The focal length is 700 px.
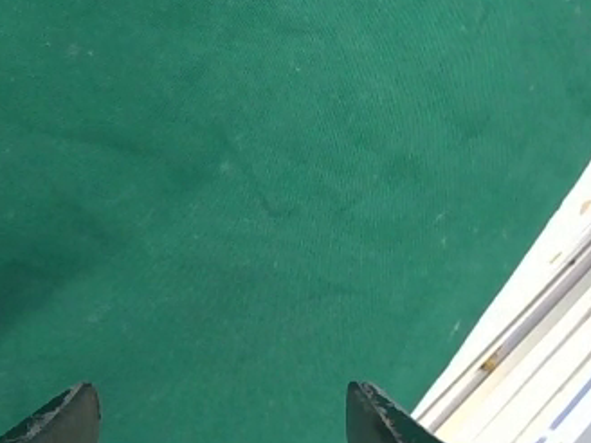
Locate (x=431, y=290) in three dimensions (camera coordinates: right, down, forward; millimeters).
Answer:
(58, 30, 301)

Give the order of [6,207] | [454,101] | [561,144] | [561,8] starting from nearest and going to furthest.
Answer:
1. [6,207]
2. [454,101]
3. [561,8]
4. [561,144]

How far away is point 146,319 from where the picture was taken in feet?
0.703

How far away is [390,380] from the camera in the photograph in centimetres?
29.7

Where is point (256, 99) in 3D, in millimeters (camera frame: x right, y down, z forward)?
(-12, -38, 224)

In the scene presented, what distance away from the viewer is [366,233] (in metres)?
0.269

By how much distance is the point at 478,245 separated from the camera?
1.034ft

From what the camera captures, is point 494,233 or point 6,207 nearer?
point 6,207

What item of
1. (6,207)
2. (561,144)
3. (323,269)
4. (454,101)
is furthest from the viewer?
(561,144)

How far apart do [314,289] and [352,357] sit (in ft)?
0.131

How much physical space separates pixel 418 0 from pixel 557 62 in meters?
0.096

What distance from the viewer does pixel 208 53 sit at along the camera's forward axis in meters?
0.209

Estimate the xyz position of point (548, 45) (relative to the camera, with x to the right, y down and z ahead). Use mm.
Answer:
(109, -76, 315)

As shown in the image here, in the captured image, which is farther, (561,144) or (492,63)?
(561,144)

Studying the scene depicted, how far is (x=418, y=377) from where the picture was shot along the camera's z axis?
1.012 ft

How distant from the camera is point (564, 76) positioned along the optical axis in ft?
1.079

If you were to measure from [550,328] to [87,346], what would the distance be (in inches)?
10.48

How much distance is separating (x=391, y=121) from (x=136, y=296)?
0.116 metres

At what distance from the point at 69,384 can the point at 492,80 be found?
0.204m

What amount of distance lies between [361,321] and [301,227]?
0.054 meters

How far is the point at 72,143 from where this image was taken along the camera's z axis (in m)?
0.188

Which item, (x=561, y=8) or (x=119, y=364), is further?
(x=561, y=8)

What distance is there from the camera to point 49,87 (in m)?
0.181
